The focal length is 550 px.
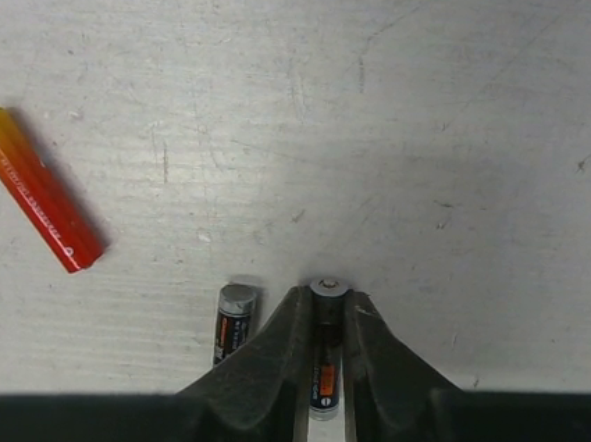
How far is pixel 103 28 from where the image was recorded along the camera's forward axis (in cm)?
12.8

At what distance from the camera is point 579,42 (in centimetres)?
11.7

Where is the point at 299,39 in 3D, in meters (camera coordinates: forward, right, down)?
(0.124, 0.001, -0.041)

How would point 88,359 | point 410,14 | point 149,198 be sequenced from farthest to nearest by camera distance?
point 88,359, point 149,198, point 410,14

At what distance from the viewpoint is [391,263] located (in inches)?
5.62

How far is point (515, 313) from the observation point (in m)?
0.144

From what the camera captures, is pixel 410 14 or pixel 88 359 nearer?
pixel 410 14

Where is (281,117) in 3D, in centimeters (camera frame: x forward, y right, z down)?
(13.1, -0.3, -2.5)

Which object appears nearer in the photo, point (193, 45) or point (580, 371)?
point (193, 45)

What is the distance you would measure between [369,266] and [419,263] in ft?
0.043

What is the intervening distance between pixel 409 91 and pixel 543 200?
4.3 cm

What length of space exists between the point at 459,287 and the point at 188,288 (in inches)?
2.90

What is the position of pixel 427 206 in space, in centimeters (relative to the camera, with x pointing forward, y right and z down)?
(13.6, 3.3, -0.4)

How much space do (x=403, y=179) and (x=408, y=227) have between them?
1.3 centimetres

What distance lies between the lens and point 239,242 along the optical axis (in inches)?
5.72

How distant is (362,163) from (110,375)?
0.328ft

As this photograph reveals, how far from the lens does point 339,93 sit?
0.418 feet

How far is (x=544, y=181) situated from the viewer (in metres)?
0.129

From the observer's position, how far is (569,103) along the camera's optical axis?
122 mm

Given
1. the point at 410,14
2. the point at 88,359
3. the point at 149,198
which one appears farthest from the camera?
the point at 88,359

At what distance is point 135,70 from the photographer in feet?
0.431

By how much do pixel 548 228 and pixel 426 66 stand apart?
52 mm

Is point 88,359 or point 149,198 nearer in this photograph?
point 149,198
